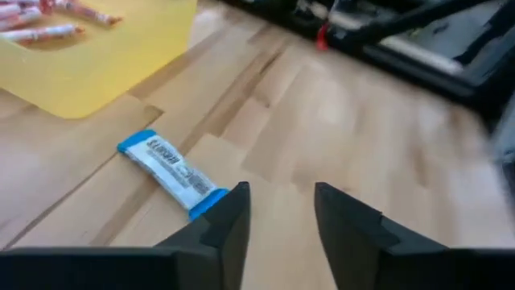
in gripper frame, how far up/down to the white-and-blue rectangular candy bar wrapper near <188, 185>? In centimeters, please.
The gripper should go 3.3 cm down.
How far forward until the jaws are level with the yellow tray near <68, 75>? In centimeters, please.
About 9.9 cm along the axis.
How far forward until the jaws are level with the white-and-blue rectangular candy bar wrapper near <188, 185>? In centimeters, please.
About 6.8 cm along the axis.
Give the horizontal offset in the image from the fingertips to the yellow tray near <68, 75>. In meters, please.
0.151 m to the left, approximately.
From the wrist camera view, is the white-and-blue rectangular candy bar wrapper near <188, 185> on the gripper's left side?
Yes.
